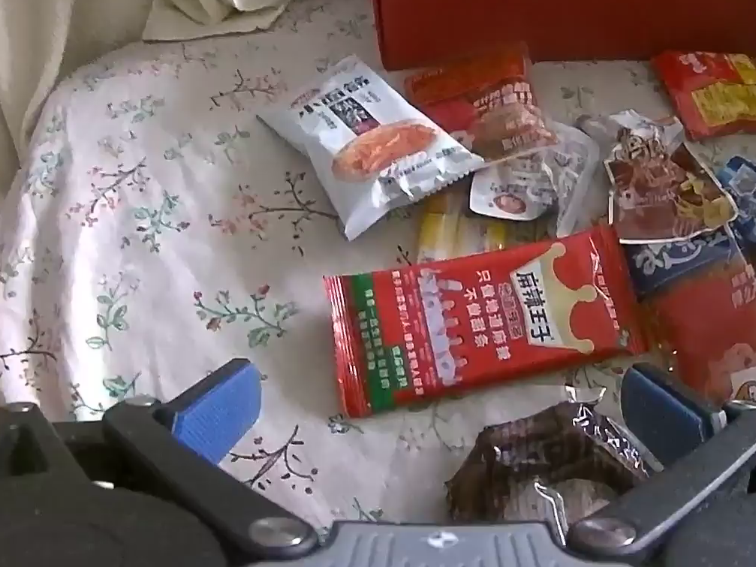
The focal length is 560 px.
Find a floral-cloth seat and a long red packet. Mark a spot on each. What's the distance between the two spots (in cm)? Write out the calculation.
Floral-cloth seat: at (136, 203), depth ≈ 28.7 cm
Long red packet: at (482, 324), depth ≈ 23.1 cm
Difference across the image ≈ 19.9 cm
Depth difference = 28.7 − 23.1 = 5.6 cm
Straight-line distance = √(difference across the image² + depth difference²) = √(19.9² + 5.6²) = 20.7 cm
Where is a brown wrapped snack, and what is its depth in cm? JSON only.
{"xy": [542, 465], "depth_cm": 19.7}
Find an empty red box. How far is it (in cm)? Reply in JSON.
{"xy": [570, 14], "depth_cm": 33.0}
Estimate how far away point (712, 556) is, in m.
0.052
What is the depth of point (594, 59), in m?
0.361
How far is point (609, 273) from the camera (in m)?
0.245
